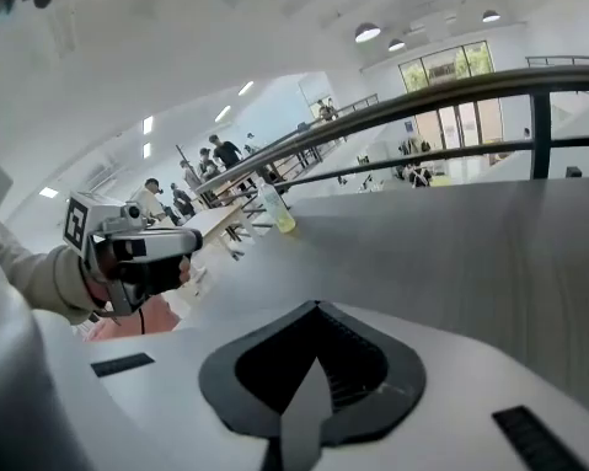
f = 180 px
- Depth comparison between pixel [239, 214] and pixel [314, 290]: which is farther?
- pixel [239, 214]
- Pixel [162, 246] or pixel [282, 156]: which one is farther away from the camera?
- pixel [282, 156]
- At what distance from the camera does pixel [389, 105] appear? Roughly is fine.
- 49 cm
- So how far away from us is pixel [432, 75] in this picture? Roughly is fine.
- 409 cm
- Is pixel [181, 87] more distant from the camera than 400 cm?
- no
